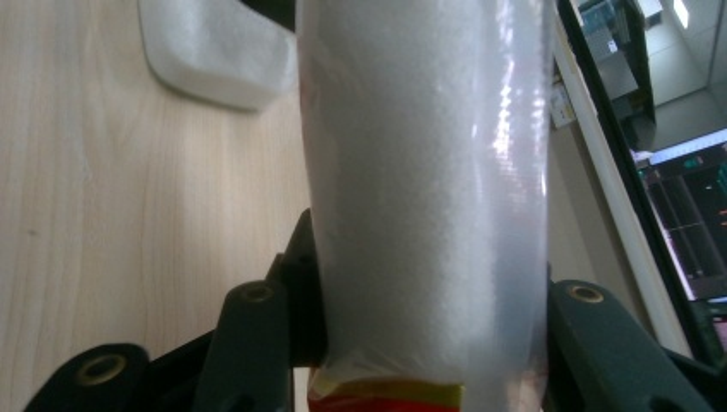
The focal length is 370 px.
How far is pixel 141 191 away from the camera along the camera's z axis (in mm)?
152

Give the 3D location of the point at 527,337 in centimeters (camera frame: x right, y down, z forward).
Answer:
(2.9, 2.3, 6.6)

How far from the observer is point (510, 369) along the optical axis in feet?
0.21

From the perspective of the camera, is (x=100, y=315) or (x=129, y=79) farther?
(x=129, y=79)

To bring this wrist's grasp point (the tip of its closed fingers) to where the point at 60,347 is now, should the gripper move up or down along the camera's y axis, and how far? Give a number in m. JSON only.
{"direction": "down", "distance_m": 0.037}

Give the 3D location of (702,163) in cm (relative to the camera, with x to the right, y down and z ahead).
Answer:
(228.5, -29.0, 248.3)

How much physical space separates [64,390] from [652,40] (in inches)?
152.36

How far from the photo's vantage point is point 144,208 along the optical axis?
0.15 metres

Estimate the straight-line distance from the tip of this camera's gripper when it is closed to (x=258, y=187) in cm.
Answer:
11.0

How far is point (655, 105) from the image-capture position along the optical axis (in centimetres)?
283.4

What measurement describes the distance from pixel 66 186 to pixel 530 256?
153mm

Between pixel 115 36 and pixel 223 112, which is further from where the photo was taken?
pixel 223 112

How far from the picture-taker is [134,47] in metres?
0.17

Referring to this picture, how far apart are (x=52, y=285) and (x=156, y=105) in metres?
0.09

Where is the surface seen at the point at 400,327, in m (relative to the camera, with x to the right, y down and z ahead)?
(0.007, 0.020, 0.064)

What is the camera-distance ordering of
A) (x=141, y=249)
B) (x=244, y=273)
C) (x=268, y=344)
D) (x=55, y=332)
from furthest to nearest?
(x=244, y=273) > (x=141, y=249) > (x=55, y=332) > (x=268, y=344)

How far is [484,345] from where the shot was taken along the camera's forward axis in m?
0.06

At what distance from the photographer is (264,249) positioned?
0.629 ft

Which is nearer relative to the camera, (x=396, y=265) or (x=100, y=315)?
(x=396, y=265)

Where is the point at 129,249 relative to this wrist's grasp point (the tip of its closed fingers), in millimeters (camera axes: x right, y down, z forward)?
(-99, 8, 30)

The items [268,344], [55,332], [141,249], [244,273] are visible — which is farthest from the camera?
[244,273]

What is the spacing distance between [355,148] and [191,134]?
0.472 feet

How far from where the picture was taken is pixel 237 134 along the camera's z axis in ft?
0.65

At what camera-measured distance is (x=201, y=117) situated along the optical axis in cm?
18.4

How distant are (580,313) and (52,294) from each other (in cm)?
15.1

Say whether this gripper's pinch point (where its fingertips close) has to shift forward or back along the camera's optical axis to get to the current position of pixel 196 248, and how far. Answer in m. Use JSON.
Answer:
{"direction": "forward", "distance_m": 0.051}

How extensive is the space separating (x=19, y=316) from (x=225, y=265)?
72mm
